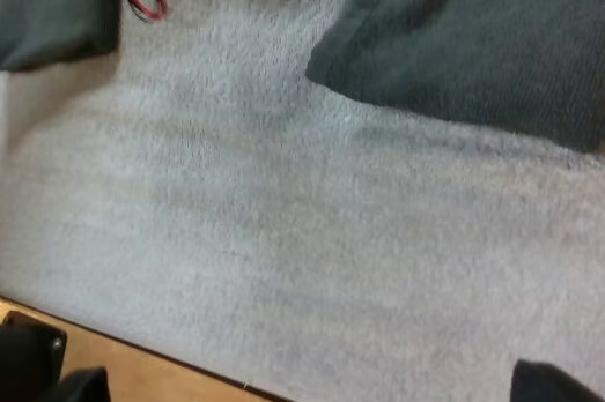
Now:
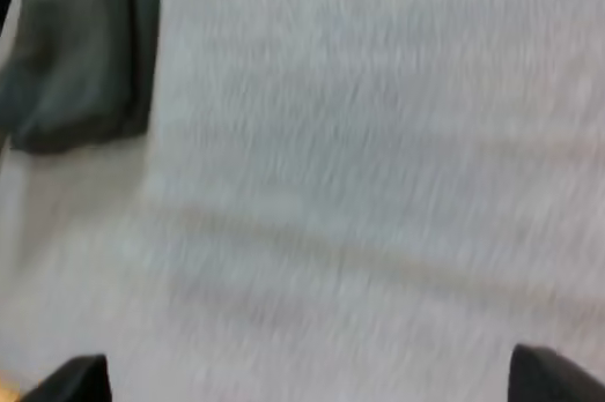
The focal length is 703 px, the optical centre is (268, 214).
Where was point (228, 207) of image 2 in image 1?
[209, 107]
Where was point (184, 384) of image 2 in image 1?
[174, 286]
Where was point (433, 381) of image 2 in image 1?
[419, 273]
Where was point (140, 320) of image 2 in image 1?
[127, 226]
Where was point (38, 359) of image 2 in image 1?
[29, 269]
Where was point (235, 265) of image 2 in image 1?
[219, 166]
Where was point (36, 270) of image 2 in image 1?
[20, 181]
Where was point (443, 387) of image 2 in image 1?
[429, 278]
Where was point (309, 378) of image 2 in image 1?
[297, 275]
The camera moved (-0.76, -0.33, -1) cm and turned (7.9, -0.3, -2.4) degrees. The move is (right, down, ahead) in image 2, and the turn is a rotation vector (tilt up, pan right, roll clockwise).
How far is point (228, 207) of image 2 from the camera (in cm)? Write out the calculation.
Match in image 1: (209, 107)
Lens distortion: small
With the camera's turn undone = (209, 107) rotated by (-7.9, 0.3, 2.4) degrees = (216, 202)
Shift in x = 216 - 228 = -12 px
Pixels from centre = 216 - 268 = -52 px
Depth = (focal length * move right - pixels from centre * move ahead) / shift = (703 * (-0.76) - (-52) * (-1)) / (-12) = (-534.28 - 52) / (-12) = -586.28 / (-12) = 48.9 cm
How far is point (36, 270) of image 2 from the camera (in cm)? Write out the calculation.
Match in image 1: (20, 181)
Lens distortion: small
With the camera's turn undone = (20, 181) rotated by (-7.9, 0.3, 2.4) degrees = (23, 268)
Shift in x = 23 - 36 = -13 px
Pixels from centre = 23 - 268 = -245 px
Depth = (focal length * move right - pixels from centre * move ahead) / shift = (703 * (-0.76) - (-245) * (-1)) / (-13) = (-534.28 - 245) / (-13) = -779.28 / (-13) = 59.9 cm
